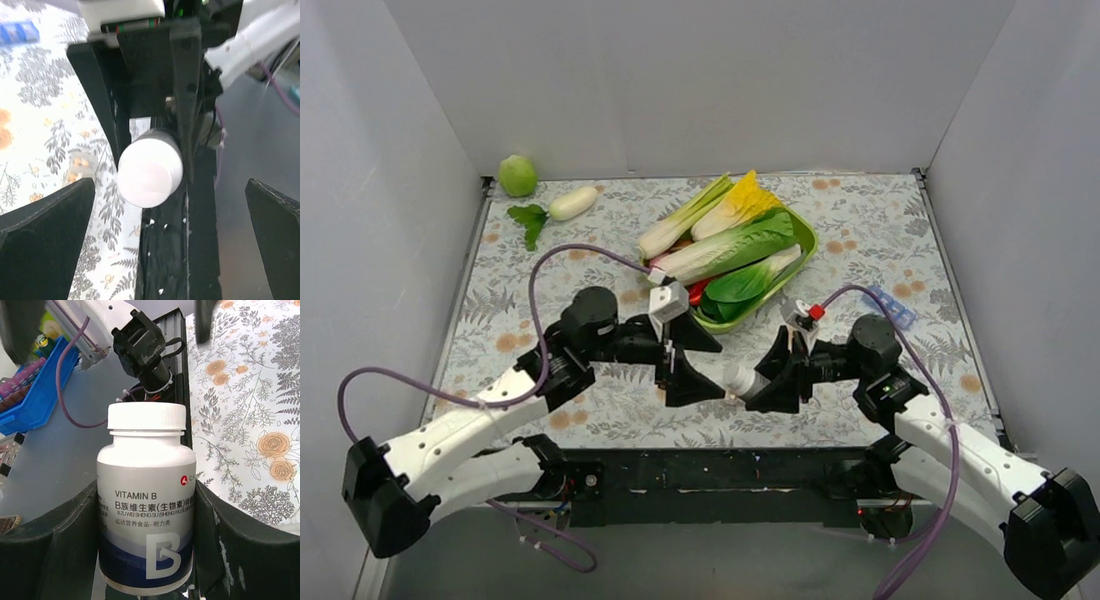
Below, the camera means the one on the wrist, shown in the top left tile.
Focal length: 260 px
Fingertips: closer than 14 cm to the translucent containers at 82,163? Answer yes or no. No
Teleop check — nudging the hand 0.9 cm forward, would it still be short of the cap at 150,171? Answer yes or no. Yes
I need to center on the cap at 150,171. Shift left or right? Left
